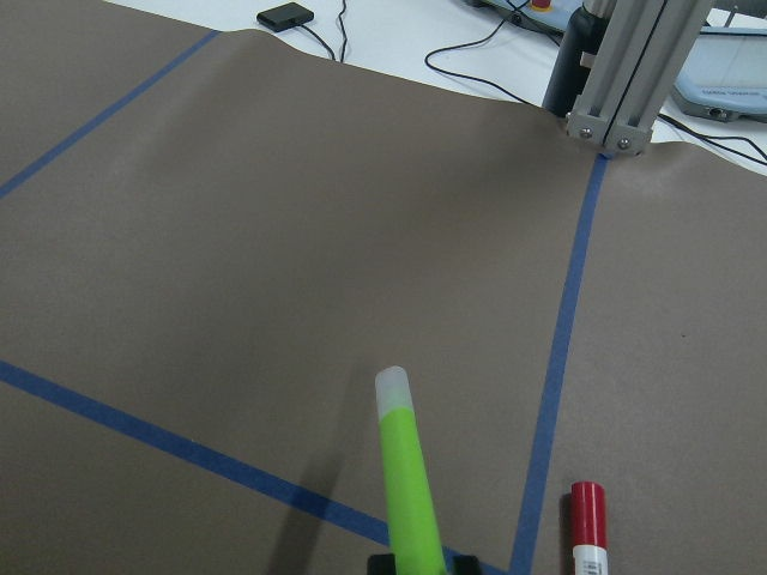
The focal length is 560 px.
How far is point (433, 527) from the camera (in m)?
0.166
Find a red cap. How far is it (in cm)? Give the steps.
Location: (587, 503)
Edges: (587, 481), (589, 544)
Span in the image = sqrt((589 - 587)^2 + (544 - 481)^2) = 63 px
Physical span ≈ 2.9 cm
Distance from the camera = focal length * physical span / span in the image = 560 * 2.9 / 63 = 25.8 cm
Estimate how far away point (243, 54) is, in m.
0.537
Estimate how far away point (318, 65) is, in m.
0.536
